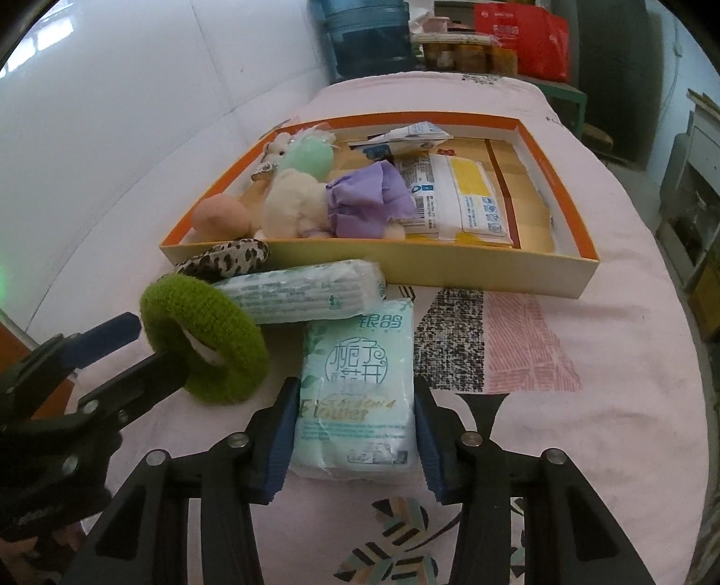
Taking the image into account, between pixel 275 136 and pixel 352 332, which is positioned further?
pixel 275 136

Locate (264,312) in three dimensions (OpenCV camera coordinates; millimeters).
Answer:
(-39, 8, 115)

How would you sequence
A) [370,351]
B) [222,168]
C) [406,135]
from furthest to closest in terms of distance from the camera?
[222,168] → [406,135] → [370,351]

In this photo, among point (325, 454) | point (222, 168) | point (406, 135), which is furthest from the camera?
point (222, 168)

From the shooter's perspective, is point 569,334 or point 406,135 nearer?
point 569,334

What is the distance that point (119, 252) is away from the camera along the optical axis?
24.3 cm

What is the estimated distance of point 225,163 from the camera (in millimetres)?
398

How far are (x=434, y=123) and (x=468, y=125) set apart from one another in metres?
0.038

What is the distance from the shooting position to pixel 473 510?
1.87 inches

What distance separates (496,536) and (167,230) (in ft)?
1.350

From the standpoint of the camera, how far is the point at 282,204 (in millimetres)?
177

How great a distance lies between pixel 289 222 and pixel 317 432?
0.417ft

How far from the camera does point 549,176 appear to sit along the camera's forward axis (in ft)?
0.573

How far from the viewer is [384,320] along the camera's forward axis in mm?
120

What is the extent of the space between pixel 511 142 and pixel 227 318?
323 millimetres

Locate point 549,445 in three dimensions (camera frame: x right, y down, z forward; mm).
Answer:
(85, 66, 94)

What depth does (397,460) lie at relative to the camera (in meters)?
0.087

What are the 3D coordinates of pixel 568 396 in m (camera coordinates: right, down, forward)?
(0.101, 0.048, 0.105)

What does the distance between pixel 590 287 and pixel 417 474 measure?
0.148 metres

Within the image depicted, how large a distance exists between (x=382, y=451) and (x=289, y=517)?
0.059m

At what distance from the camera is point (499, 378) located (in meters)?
0.121

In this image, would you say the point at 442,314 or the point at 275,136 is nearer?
the point at 442,314

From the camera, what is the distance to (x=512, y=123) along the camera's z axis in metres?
0.242
